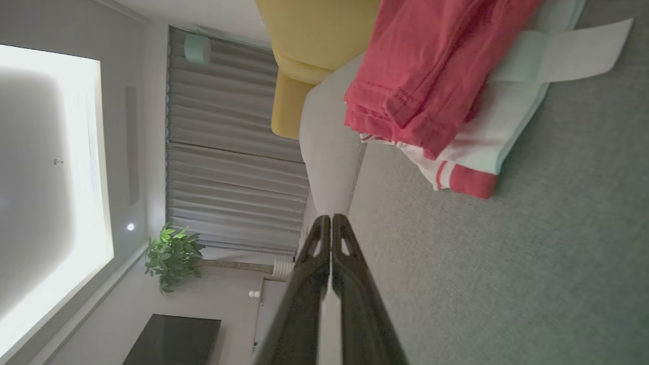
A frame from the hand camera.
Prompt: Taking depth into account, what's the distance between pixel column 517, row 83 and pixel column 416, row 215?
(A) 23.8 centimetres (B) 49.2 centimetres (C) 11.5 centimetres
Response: C

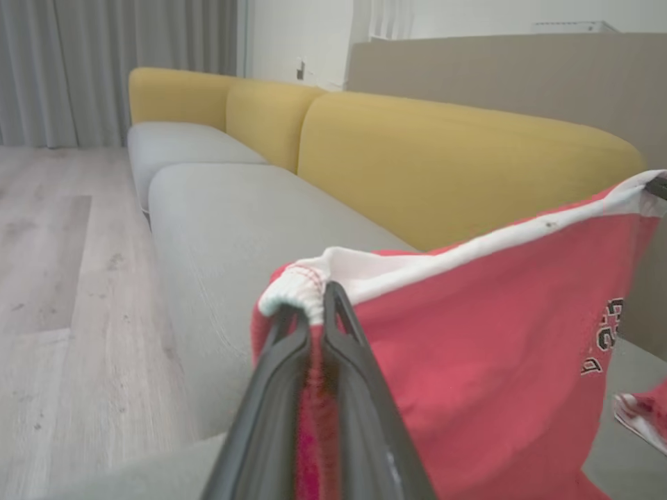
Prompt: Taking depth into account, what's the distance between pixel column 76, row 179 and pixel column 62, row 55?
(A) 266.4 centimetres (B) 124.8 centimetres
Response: B

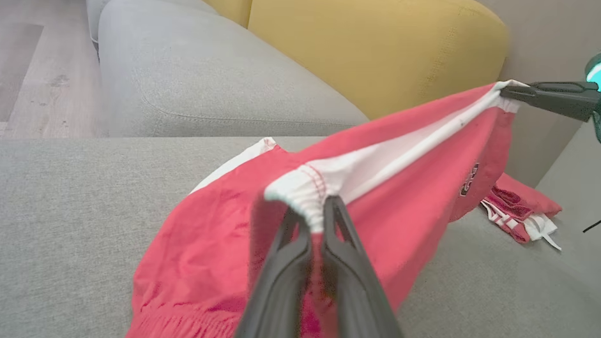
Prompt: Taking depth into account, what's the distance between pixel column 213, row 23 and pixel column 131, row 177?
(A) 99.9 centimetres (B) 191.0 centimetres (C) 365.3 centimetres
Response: A

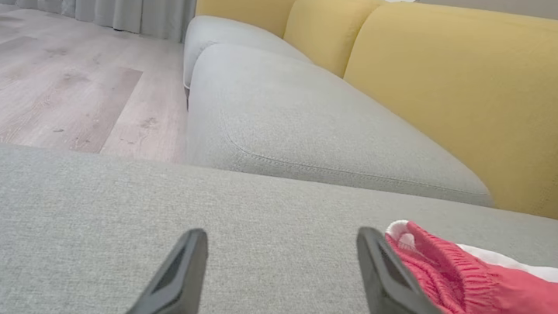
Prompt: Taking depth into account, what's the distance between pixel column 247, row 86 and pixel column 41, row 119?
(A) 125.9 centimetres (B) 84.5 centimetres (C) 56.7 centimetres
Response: B

